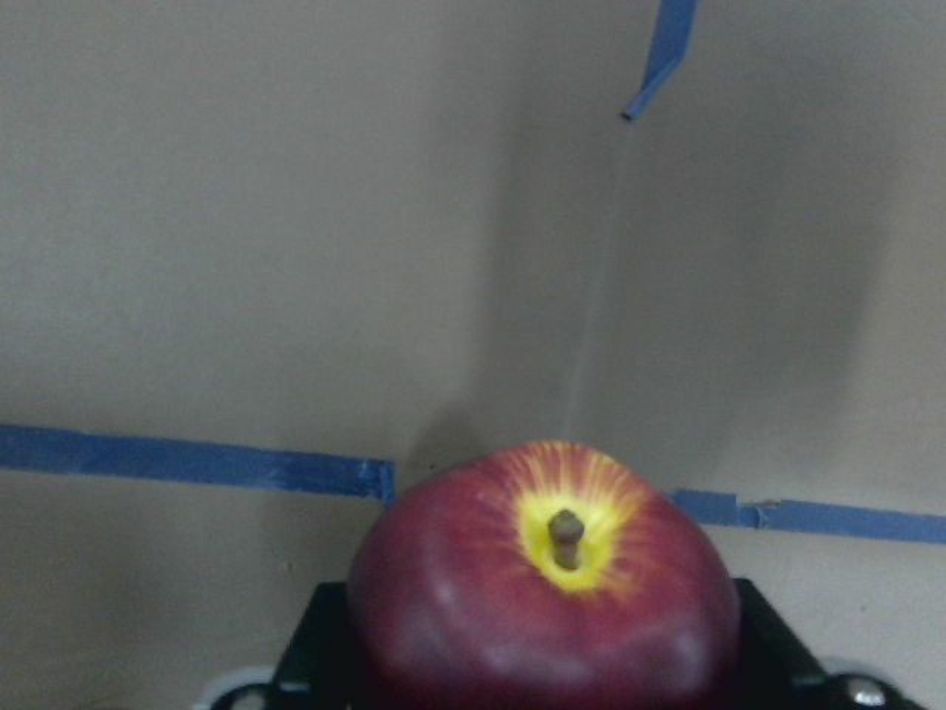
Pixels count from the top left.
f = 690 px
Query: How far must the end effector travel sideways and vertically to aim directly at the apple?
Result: Correction is 2 millimeters to the left and 21 millimeters up.
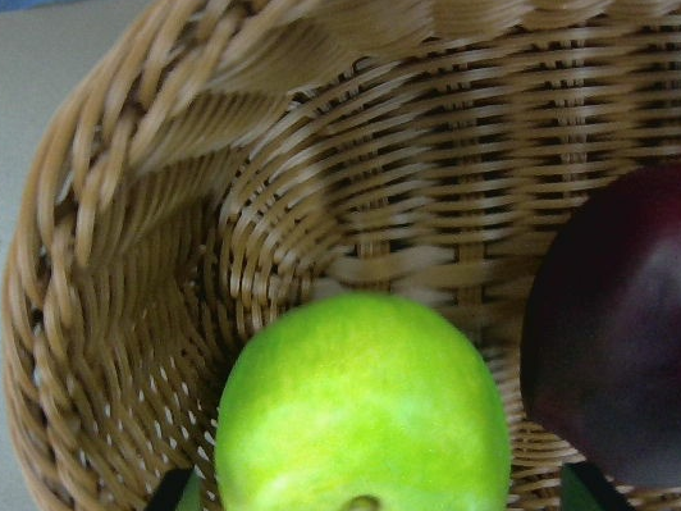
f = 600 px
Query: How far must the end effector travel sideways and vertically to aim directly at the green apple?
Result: Correction is 4 millimeters to the left and 15 millimeters up.
